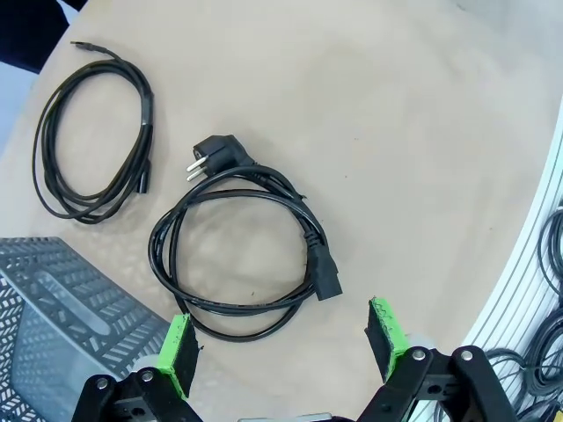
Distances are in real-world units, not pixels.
As the crow flies, the spot at pixel <51, 156> to the spot at pixel <163, 381> is 31.2 cm.
Measured from the camera, the spot at pixel <51, 156> is 27.3 cm away.
From the lens, the spot at pixel <328, 160> is about 28.8 cm away.
Out of the spot at pixel <467, 359> and the spot at pixel <219, 374>, closest to the camera is the spot at pixel <467, 359>.
The spot at pixel <154, 298> sits 29.4 cm from the camera.
The depth at the spot at pixel <163, 381> is 8.9 cm.
